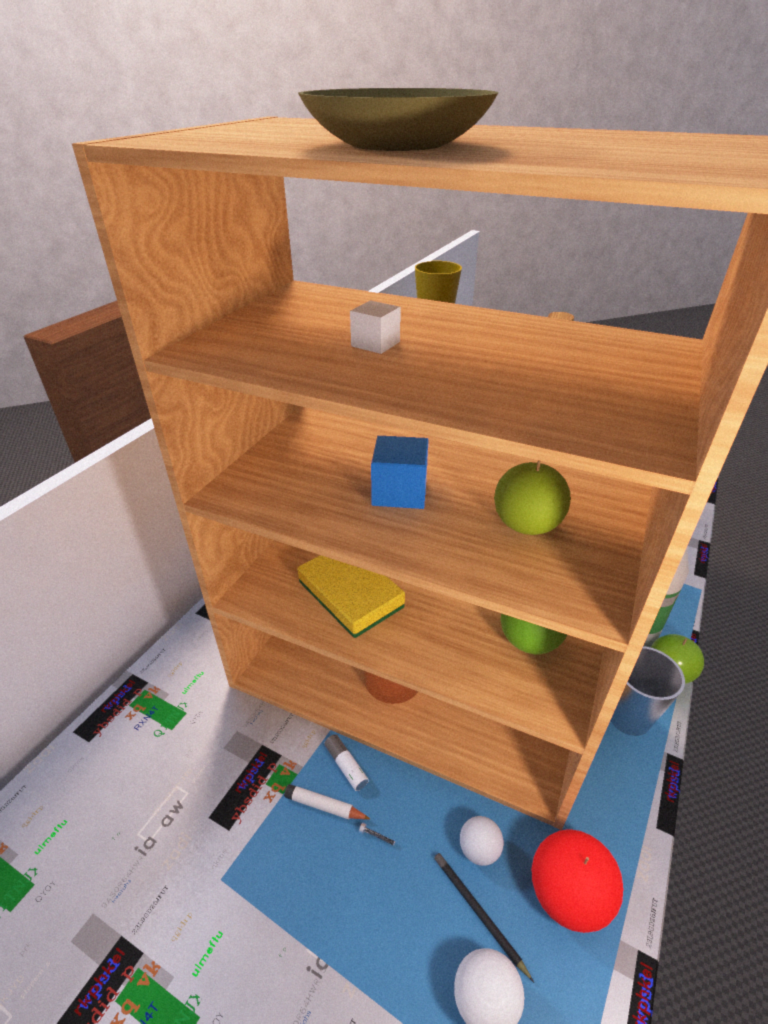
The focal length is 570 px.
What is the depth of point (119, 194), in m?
0.40
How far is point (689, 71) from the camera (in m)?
2.72
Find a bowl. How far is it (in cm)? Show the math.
Location: (398, 115)
Edge pixels: (316, 119), (479, 119)
Apparent size = 479 - 316 = 163 px
Physical size ≈ 9.4 cm
Depth = focal length * physical size / apparent size = 570 * 9.4 / 163 = 32.9 cm
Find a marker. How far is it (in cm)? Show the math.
Location: (323, 803)
Edge pixels: (285, 790), (369, 818)
Apparent size = sqrt((369 - 285)^2 + (818 - 790)^2) = 89 px
Physical size ≈ 9.5 cm
Depth = focal length * physical size / apparent size = 570 * 9.5 / 89 = 60.8 cm
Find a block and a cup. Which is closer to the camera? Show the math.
Block: at (399, 471), depth ≈ 51.3 cm
Cup: at (652, 682), depth ≈ 68.3 cm
Compare the depths: 51.3 < 68.3
Closer to the camera: block
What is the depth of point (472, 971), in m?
0.46
